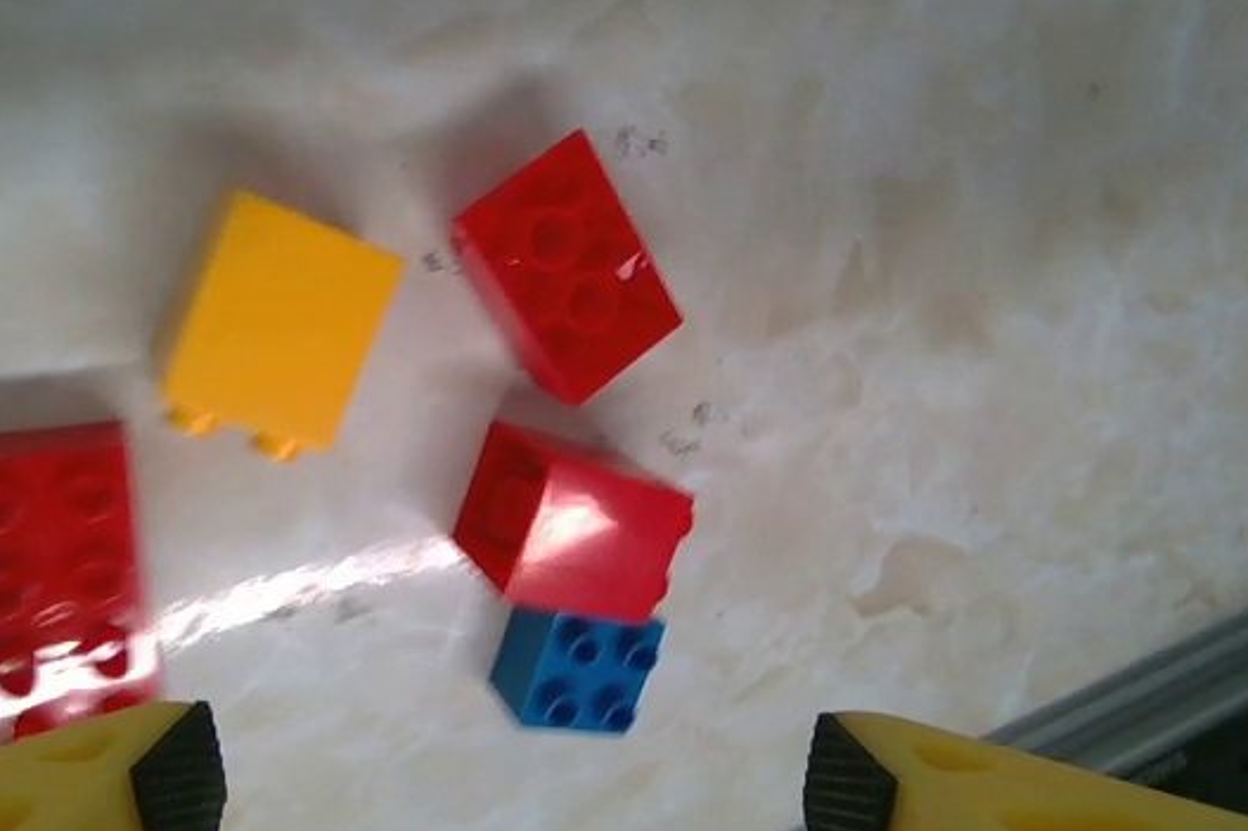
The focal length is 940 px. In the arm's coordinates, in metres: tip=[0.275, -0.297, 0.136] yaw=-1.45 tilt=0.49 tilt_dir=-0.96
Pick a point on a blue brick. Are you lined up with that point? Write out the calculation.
Blue brick: at (576, 666)
Spot straight below the gripper: (275, 455)
Error right in the image ≈ 0.060 m
Error up in the image ≈ -0.051 m
Image right, in the arm's axes = (cos(yaw), sin(yaw)) = (cos(-1.45), sin(-1.45)) = (0.121, -0.993)
Image up, in the arm's axes = (-sin(yaw), cos(yaw)) = (0.993, 0.121)
Move = error right * image right + error up * image up = 0.060 * (0.121, -0.993) + (-0.051) * (0.993, 0.121) = (-0.043, -0.066) m
New position = tip + move = (0.275, -0.297) + (-0.043, -0.066) = (0.232, -0.363) m
Distance to move = sqrt((-0.043)^2 + (-0.066)^2) = 0.079 m
Lined up (within 0.02 m)? 0.079 >= 0.02, so no
